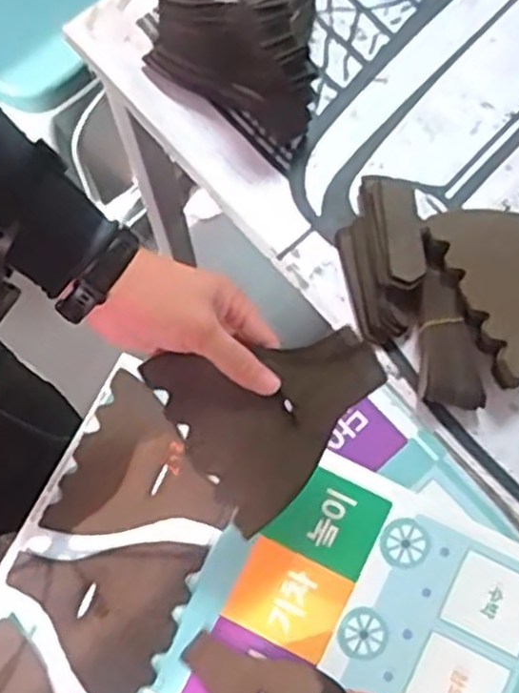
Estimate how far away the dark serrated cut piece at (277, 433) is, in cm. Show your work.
Edge pixels: (193, 467), (368, 344)
Real span ≈ 15.0 cm
Apparent span = √((368 - 193)² + (467 - 344)²) = 214 px
Focal length ≈ 760 px
Depth = focal length × real span / apparent span = 760 × 15.0 / 214 = 53.3 cm
